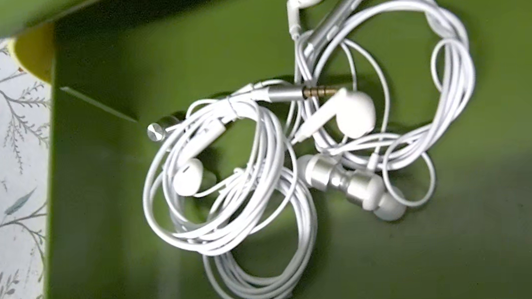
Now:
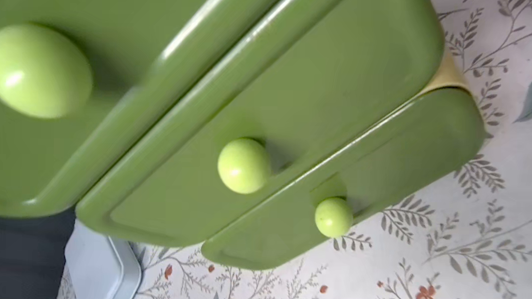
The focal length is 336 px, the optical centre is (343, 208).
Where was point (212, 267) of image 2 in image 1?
hidden
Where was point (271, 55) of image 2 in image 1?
out of view
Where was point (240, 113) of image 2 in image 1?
out of view
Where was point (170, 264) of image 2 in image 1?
out of view
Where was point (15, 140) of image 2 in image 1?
out of view
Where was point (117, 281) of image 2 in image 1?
out of view
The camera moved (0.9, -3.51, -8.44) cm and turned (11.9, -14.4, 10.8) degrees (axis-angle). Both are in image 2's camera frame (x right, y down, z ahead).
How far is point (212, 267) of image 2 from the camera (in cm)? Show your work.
Same point in image 1: hidden, so can't triangulate
Estimated depth ≈ 34.3 cm
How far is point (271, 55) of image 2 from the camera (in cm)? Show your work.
Same point in image 1: out of view, so can't triangulate
Estimated depth ≈ 10.5 cm
